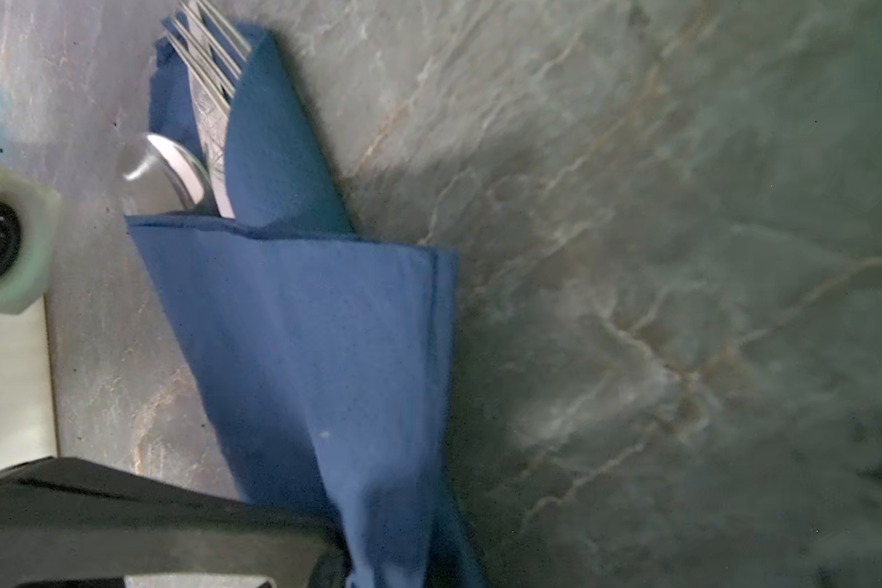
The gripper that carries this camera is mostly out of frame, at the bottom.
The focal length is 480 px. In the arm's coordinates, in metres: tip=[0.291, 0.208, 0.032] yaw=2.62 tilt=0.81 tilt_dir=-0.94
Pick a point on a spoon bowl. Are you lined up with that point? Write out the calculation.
Spoon bowl: at (162, 171)
Spot straight below the gripper: (372, 578)
Offset right in the picture ≈ -0.081 m
Offset up in the picture ≈ 0.078 m
Picture right, in the arm's axes = (cos(yaw), sin(yaw)) = (cos(2.62), sin(2.62)) = (-0.867, 0.498)
Picture up, in the arm's axes = (-sin(yaw), cos(yaw)) = (-0.498, -0.867)
Move = offset right · picture right + offset up · picture up = -0.081 · (-0.867, 0.498) + 0.078 · (-0.498, -0.867) = (0.031, -0.108) m
Goal = tip + move = (0.291, 0.208) + (0.031, -0.108) = (0.322, 0.100) m
Length of the move = √(0.031² + (-0.108)²) = 0.112 m
Lined up (within 0.02 m)? 0.112 ≥ 0.02, so no
